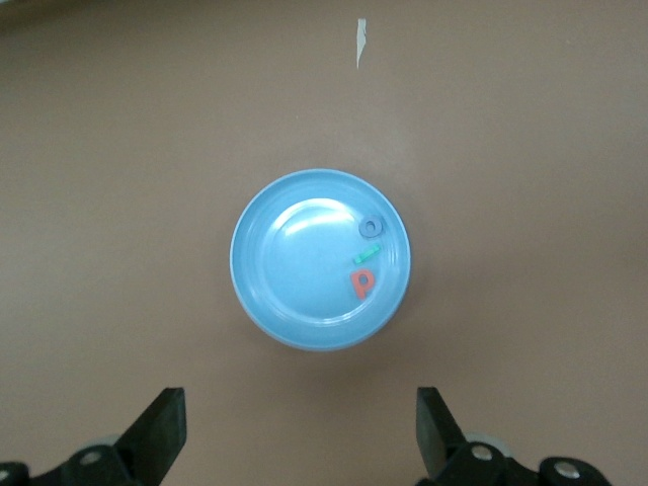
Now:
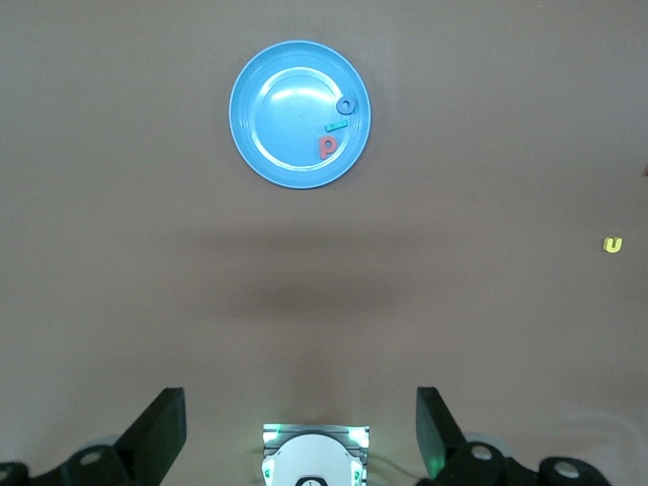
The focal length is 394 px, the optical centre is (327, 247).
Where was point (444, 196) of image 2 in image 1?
[533, 299]
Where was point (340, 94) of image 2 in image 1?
[360, 216]
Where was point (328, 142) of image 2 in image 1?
[362, 276]
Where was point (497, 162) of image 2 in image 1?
[587, 236]
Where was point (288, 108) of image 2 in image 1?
[302, 251]
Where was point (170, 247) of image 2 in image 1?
[201, 459]
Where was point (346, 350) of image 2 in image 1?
out of view
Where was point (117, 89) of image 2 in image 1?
[104, 286]
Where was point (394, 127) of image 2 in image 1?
[438, 233]
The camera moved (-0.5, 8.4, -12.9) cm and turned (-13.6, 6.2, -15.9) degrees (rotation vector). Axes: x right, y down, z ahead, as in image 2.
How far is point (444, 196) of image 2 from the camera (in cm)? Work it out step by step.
Match in image 1: (533, 299)
Lens distortion: small
Without the rotation = (533, 299) rotated by (13.6, -6.2, 15.9) degrees = (471, 251)
Shift in y = 251 - 196 = 55 px
Pixels from centre = 251 - 247 = 4 px
Depth = (focal length * move down - pixels from centre * move ahead) / shift = (394 * 8.4 - 4 * (-12.9)) / 55 = (3309.6 - (-51.6)) / 55 = 3361.2 / 55 = 61.1 cm
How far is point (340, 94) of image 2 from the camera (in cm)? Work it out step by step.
Match in image 1: (360, 216)
Lens distortion: small
Without the rotation = (360, 216) rotated by (13.6, -6.2, 15.9) degrees = (339, 125)
Shift in y = 125 - 94 = 31 px
Pixels from centre = 125 - 247 = -122 px
Depth = (focal length * move down - pixels from centre * move ahead) / shift = (394 * 8.4 - (-122) * (-12.9)) / 31 = (3309.6 - 1573.8) / 31 = 1735.8 / 31 = 56.0 cm
